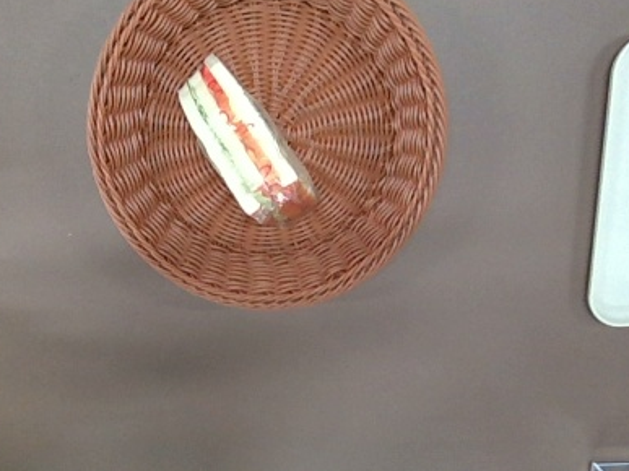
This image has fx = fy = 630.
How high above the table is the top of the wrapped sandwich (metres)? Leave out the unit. 0.136
